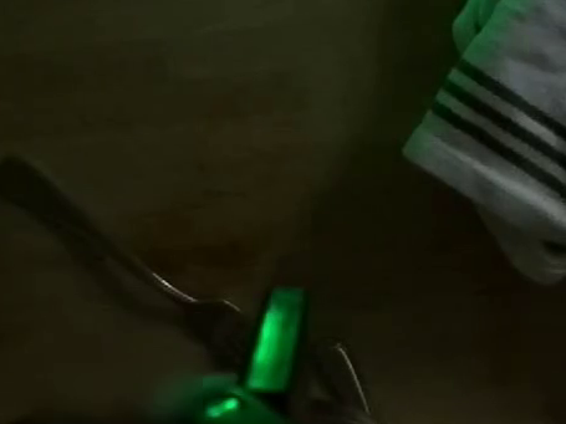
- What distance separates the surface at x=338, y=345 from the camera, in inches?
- approx. 20.8 in
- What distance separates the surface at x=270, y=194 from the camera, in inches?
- approx. 20.1 in
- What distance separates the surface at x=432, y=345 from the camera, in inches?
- approx. 20.5 in
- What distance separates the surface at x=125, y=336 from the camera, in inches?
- approx. 21.2 in
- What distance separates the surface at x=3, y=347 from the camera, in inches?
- approx. 21.6 in
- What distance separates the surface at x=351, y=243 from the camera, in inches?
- approx. 20.2 in
